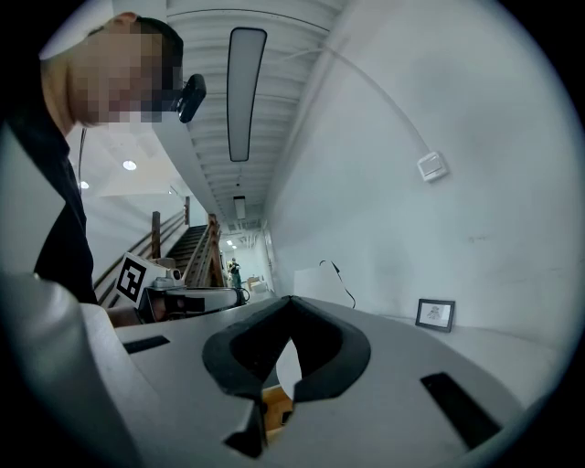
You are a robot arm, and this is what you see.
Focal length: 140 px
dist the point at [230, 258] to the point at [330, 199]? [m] 3.97 m.
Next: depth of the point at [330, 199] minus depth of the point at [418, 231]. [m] 0.53 m.
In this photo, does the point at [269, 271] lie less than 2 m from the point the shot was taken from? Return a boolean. False
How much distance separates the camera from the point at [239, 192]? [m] 2.70 m.
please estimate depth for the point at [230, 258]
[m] 4.06 m.
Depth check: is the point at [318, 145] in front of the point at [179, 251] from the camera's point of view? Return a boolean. True
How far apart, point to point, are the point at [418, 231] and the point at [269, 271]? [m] 3.92 m.
